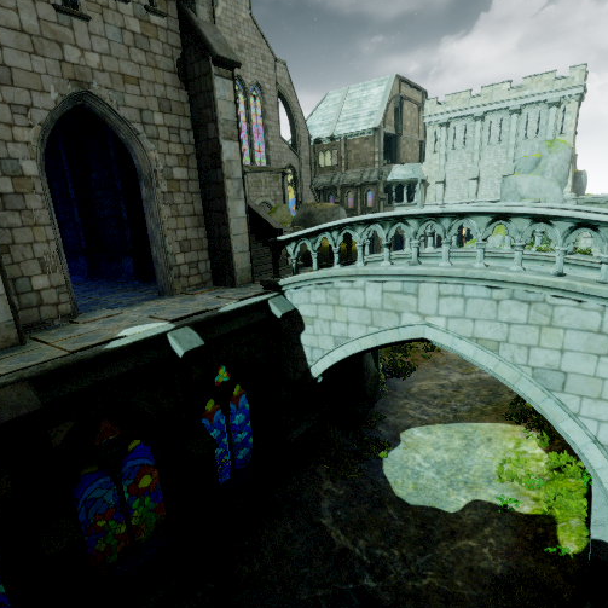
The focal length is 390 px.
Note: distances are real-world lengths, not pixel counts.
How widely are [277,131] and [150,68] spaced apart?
29430 mm

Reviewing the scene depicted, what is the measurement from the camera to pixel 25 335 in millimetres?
8081

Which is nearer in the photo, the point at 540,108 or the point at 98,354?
the point at 98,354

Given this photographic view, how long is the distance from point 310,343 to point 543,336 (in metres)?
5.56

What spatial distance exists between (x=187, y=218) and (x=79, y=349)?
586 cm

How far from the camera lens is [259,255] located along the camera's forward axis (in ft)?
44.9

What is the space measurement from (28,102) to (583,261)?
499 inches

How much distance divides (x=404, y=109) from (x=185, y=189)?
4581 cm

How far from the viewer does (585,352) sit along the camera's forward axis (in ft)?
23.6

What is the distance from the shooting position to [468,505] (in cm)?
1063

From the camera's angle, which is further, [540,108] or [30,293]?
[540,108]

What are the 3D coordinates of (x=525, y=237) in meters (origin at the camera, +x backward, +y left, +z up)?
(-7.58, -4.16, 1.22)

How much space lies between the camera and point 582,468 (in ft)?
35.0

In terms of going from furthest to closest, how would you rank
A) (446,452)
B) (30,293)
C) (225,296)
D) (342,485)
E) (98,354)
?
(446,452) > (342,485) > (225,296) > (30,293) > (98,354)

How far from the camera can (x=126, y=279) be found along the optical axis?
1411cm

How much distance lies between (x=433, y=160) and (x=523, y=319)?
41412mm

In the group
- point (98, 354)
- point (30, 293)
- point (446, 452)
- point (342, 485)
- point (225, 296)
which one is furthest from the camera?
point (446, 452)

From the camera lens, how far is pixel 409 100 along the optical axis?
165 feet

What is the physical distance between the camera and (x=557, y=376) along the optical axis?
7.52m

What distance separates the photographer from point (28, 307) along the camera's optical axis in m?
8.24

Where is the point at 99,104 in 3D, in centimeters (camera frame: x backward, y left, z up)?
(-940, 486, 468)

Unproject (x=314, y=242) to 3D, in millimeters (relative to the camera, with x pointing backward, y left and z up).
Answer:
(-10267, -263, 1567)

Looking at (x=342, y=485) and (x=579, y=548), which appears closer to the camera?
(x=579, y=548)
